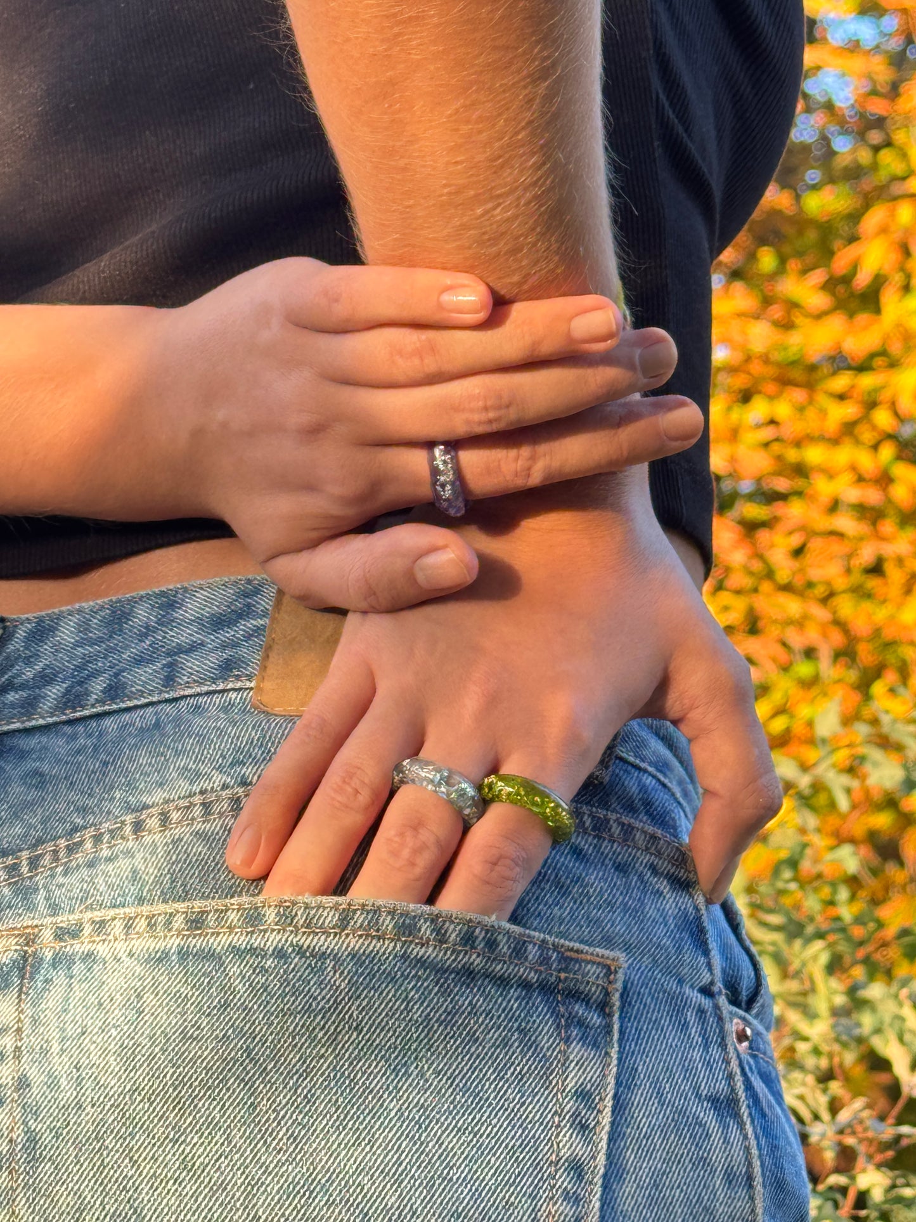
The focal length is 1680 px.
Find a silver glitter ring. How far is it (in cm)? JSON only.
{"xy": [441, 786], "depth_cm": 36.6}
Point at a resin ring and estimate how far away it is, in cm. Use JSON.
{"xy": [530, 801], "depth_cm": 36.7}
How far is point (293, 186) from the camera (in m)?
0.413
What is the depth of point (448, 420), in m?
0.368
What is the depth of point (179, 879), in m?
0.360
